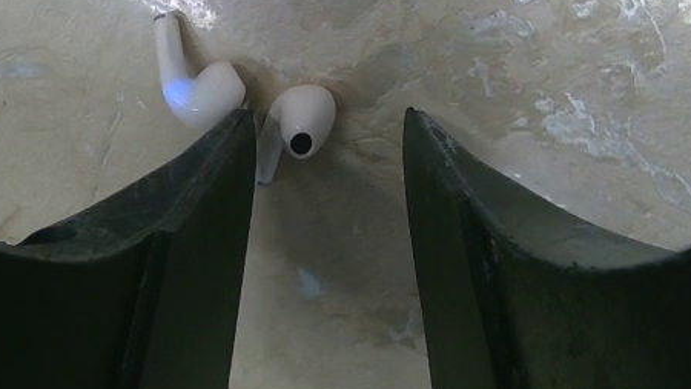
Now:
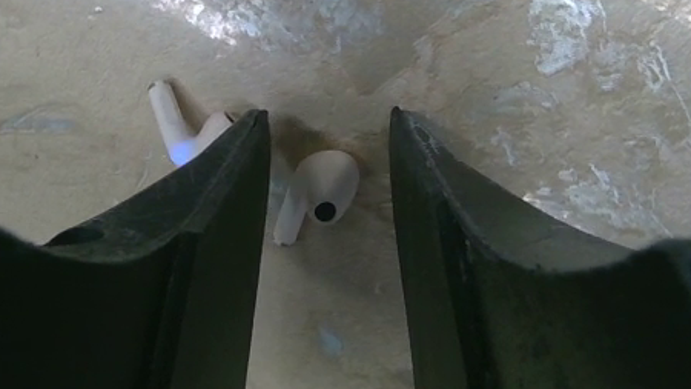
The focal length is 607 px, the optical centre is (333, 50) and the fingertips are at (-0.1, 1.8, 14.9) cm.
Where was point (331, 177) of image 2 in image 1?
[307, 111]
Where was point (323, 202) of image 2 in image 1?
[298, 133]
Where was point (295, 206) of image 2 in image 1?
[272, 143]
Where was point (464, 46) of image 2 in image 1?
out of view
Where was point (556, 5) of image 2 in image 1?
out of view
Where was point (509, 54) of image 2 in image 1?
out of view
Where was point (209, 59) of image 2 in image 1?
out of view
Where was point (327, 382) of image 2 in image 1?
[307, 323]
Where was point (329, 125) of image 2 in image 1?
[305, 60]
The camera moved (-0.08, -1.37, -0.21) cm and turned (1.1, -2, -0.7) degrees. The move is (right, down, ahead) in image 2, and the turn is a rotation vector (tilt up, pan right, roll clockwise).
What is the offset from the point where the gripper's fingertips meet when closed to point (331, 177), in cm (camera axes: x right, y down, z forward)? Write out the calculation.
Match in image 1: (307, 111)
Lens distortion: small
With the camera's turn undone = (307, 111) rotated by (-1.1, 2, 0.7) degrees = (327, 123)
Disparity in y = 123 - 177 = -54 px
Pixels from centre = 123 - 50 = 73 px
Depth = (focal length × move down - pixels from centre × move ahead) / disparity = (607 × (-1.37) - 73 × (-0.21)) / (-54) = (-831.59 - (-15.33)) / (-54) = -816.26 / (-54) = 15.1 cm
Right of the camera = (x - centre x) × depth / focal length = (331 - 333) × 15.1 / 607 = 0.0 cm
Down from the camera = (y - centre y) × depth / focal length = (177 - 50) × 15.1 / 607 = 3.2 cm
Offset = (right, down, depth) - fingertips = (0.0, 3.2, 15.1) - (-0.1, 1.8, 14.9) = (0.1, 1.4, 0.2) cm
Would the fingertips close on that exact spot? yes
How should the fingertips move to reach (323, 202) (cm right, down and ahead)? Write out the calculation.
Match in image 1: (298, 133)
Lens distortion: small
With the camera's turn undone = (298, 133) rotated by (-1.1, 2, 0.7) degrees = (318, 144)
Disparity in y = 144 - 202 = -58 px
Pixels from centre = 144 - 50 = 94 px
Depth = (focal length × move down - pixels from centre × move ahead) / disparity = (607 × (-1.37) - 94 × (-0.21)) / (-58) = (-831.59 - (-19.74)) / (-58) = -811.85 / (-58) = 14.0 cm
Right of the camera = (x - centre x) × depth / focal length = (323 - 333) × 14.0 / 607 = -0.2 cm
Down from the camera = (y - centre y) × depth / focal length = (202 - 50) × 14.0 / 607 = 3.5 cm
Offset = (right, down, depth) - fingertips = (-0.2, 3.5, 14.0) - (-0.1, 1.8, 14.9) = (-0.1, 1.7, -0.9) cm
Would the fingertips close on that exact spot? yes
